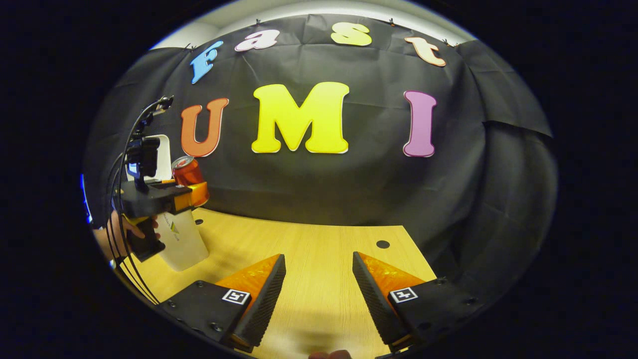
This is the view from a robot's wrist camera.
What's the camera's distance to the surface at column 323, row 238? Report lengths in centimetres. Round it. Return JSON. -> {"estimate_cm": 60}
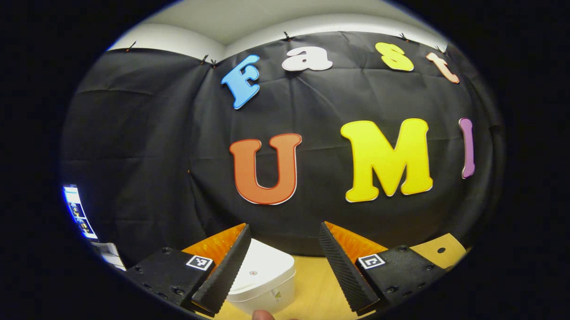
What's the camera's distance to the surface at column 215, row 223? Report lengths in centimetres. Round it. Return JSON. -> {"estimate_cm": 64}
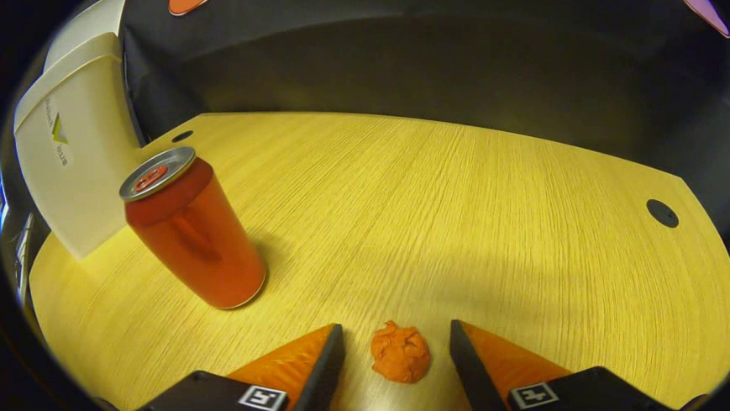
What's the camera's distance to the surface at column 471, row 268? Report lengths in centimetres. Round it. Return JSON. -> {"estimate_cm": 18}
